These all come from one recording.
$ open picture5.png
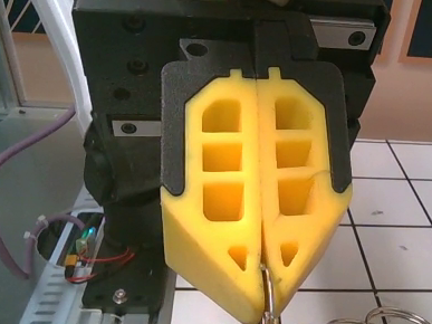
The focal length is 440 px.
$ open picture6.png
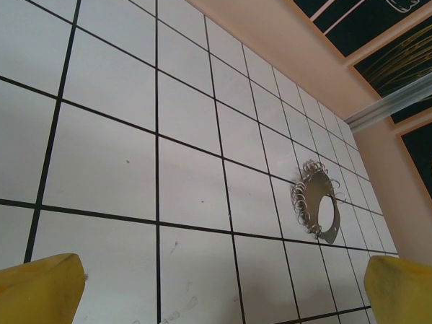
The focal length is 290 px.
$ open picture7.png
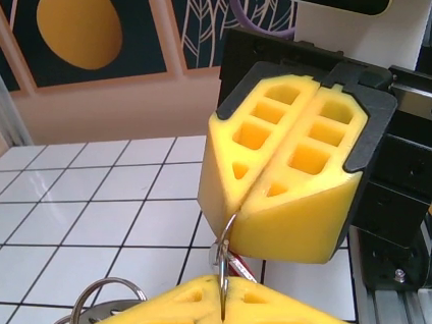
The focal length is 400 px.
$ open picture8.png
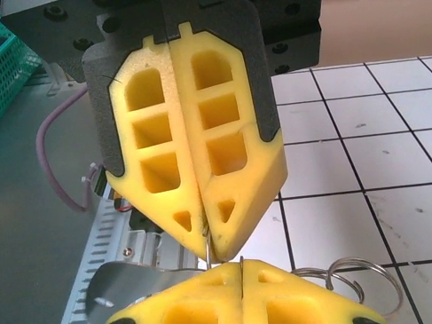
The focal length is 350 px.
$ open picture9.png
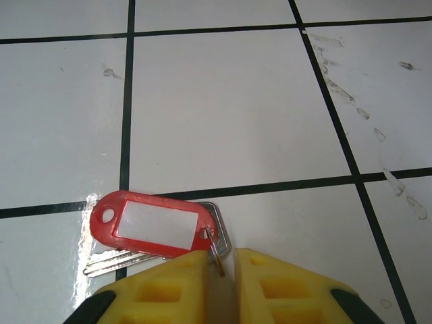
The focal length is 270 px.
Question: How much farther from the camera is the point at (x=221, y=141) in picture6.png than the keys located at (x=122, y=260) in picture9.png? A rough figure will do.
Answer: 29cm

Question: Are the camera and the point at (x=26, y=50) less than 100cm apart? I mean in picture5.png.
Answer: yes

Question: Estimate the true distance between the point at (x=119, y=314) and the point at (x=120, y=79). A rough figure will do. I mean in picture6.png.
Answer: ~23cm

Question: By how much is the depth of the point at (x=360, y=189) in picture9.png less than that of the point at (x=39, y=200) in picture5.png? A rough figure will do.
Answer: 42cm

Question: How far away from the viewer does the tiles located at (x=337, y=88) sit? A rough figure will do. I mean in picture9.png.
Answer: ~14cm

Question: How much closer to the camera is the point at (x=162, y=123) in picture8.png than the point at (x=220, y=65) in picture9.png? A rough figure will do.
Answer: 4cm

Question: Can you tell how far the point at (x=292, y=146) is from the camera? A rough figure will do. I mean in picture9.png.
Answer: ~12cm

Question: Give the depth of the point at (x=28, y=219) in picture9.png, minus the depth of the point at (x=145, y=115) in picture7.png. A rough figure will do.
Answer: -75cm

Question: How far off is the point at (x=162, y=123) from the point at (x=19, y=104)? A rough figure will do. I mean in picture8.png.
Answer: ~68cm

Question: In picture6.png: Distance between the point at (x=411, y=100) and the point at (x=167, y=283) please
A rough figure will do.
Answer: ~88cm

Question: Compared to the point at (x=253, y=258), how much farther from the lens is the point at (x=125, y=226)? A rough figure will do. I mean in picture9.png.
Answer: ~2cm

